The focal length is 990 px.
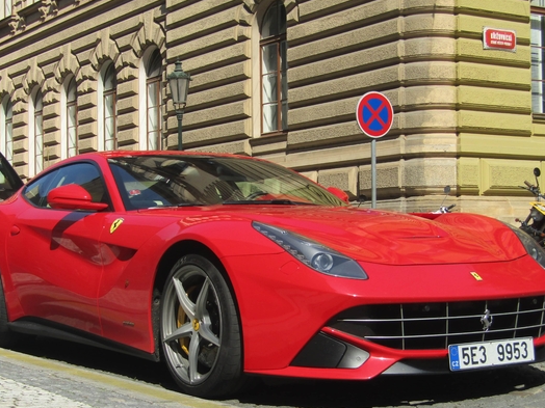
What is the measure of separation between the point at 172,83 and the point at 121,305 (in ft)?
37.2

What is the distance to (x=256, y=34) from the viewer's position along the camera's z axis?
18927 millimetres

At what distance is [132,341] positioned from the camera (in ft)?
17.9

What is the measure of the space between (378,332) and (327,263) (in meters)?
0.39

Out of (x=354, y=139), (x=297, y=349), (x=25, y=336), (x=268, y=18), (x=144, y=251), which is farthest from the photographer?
(x=268, y=18)

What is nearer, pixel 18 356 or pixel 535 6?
pixel 18 356

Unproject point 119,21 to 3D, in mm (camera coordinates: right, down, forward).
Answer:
(-3708, -4424, 23949)

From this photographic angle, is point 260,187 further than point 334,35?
No

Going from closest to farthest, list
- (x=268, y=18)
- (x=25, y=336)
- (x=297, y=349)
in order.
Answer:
1. (x=297, y=349)
2. (x=25, y=336)
3. (x=268, y=18)

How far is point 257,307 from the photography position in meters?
4.65

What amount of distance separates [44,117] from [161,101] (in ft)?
22.4

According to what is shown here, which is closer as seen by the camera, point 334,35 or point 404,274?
point 404,274

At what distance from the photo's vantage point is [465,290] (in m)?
4.62

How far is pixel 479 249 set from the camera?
503 centimetres

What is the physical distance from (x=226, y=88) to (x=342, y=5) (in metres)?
4.06

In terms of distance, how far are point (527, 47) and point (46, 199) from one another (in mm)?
10346

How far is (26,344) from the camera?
7.34 m

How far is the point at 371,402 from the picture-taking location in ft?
15.9

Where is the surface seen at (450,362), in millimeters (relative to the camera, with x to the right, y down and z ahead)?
(825, 736, 4582)

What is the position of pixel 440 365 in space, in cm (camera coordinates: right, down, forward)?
(78, 75, 459)

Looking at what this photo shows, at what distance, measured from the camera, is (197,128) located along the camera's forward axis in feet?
67.1

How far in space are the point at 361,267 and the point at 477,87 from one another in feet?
35.1

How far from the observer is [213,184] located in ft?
19.6
